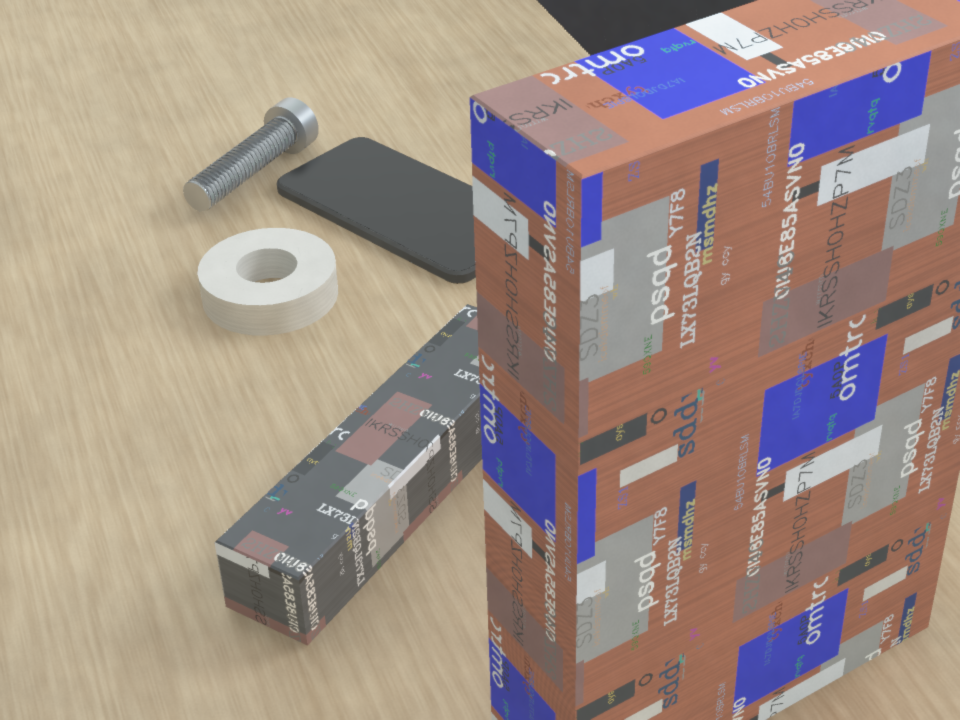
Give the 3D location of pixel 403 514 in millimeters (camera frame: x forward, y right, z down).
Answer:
(702, -33, 66)

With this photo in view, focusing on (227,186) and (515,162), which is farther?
(227,186)

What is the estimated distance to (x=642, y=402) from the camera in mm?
486

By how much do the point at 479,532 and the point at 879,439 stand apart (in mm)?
207

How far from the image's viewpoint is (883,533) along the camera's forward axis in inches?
23.80

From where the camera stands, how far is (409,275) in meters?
0.874

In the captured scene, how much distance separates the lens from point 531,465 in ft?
1.682

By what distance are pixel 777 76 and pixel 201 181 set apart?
507 millimetres

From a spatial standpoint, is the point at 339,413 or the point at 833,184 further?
the point at 339,413

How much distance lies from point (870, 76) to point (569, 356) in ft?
0.386

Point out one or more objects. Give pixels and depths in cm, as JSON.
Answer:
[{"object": "box", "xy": [359, 490], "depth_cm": 68.1}, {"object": "bolt", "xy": [254, 153], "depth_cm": 93.8}]

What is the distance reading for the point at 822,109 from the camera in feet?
1.520

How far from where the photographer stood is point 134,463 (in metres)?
0.758

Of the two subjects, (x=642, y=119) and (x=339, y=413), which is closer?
(x=642, y=119)

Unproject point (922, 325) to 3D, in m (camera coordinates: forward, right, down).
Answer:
(0.548, 0.148, -0.012)

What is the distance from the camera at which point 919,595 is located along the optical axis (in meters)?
0.645

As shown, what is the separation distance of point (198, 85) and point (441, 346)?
0.376 metres

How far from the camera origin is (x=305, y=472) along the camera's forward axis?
69.1cm
